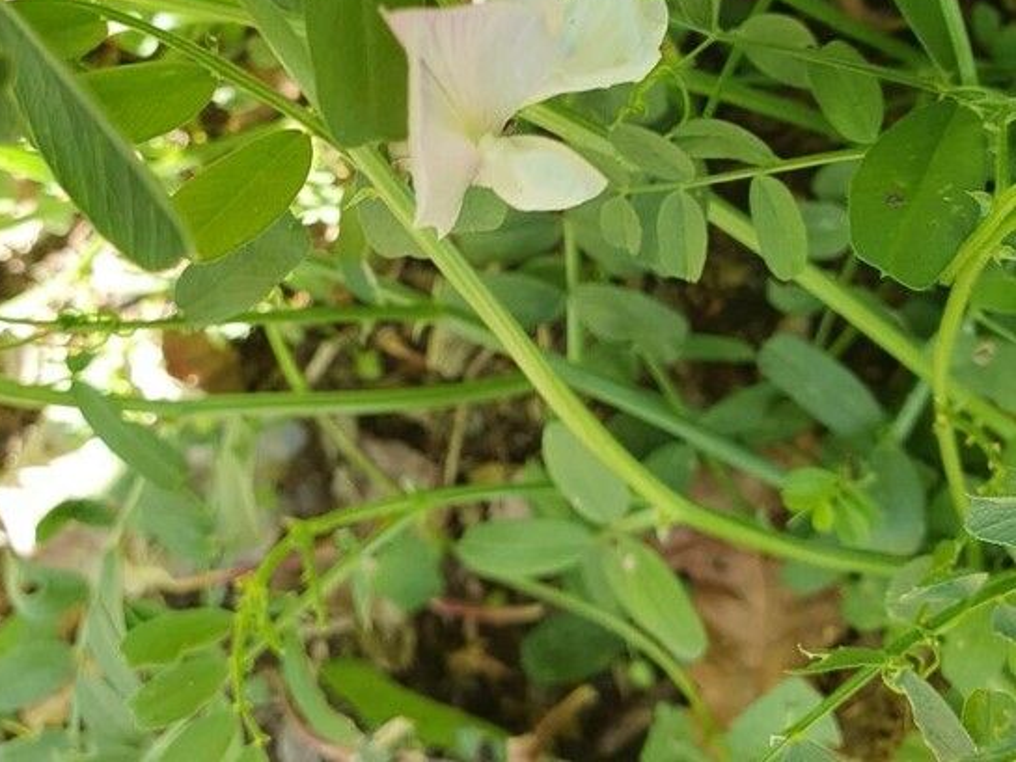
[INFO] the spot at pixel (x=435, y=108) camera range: 5.8 inches
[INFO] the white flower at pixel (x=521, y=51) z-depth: 5.9 inches
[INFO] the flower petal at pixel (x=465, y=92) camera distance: 5.9 inches
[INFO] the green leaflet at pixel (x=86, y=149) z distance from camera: 5.6 inches
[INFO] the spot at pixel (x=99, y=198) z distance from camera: 5.6 inches
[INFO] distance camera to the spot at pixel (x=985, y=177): 7.8 inches
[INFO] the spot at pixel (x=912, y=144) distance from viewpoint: 7.8 inches
